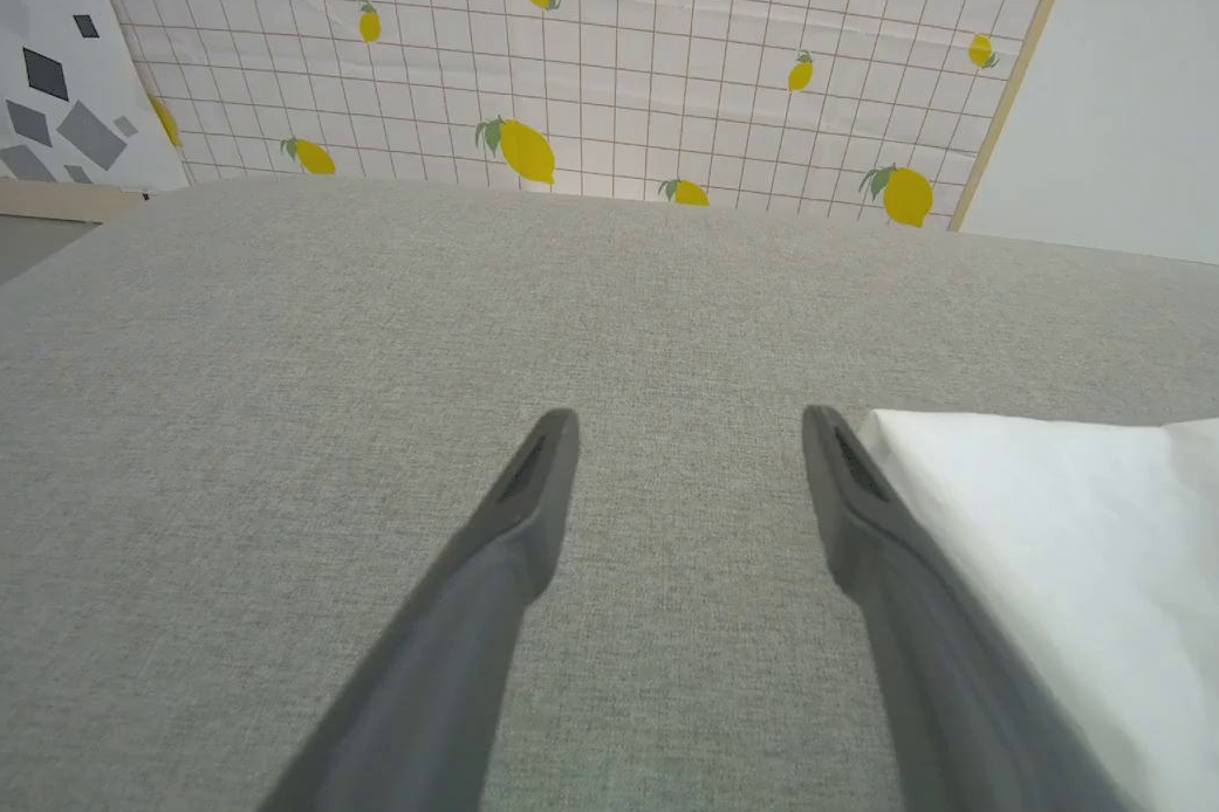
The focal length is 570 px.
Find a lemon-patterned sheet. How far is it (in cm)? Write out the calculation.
Position in the image: (747, 97)
Edges: (155, 106), (998, 106)
Size in the image = 998 − 155 = 843 px
Real size ≈ 126.8 cm
Depth = focal length × real size ÷ size in the image = 570 × 126.8 ÷ 843 = 85.7 cm
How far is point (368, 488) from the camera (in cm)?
19.6
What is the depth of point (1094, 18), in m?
0.853
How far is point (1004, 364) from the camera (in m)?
0.273
